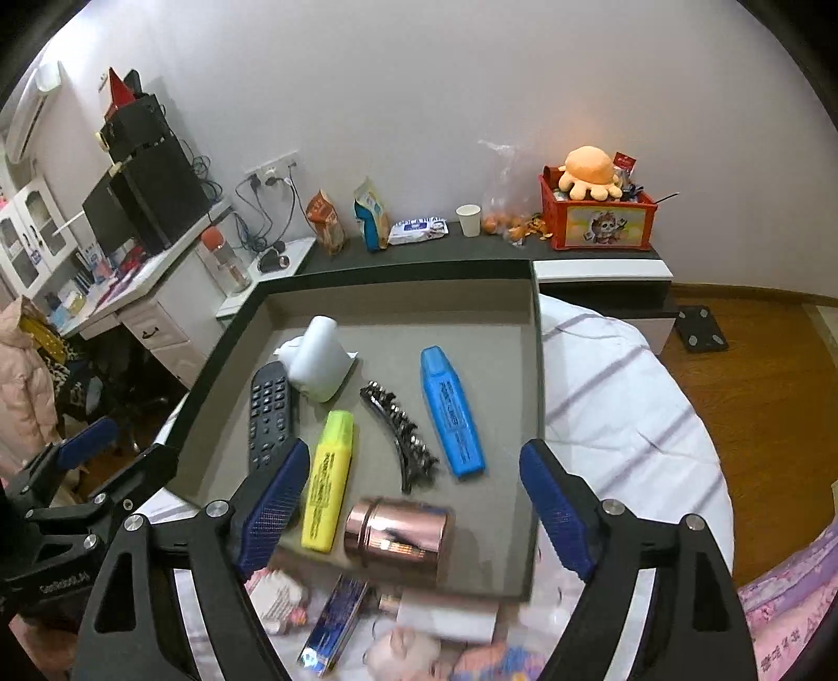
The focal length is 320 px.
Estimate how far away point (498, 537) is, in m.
0.170
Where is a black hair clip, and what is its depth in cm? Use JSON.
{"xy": [401, 435], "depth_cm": 21.8}
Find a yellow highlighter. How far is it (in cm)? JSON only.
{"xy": [330, 482], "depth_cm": 20.3}
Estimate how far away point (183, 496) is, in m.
0.214
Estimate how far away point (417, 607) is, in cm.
12.7
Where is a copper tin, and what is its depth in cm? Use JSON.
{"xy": [401, 535], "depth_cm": 14.4}
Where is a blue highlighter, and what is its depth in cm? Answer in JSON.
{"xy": [453, 414], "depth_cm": 21.6}
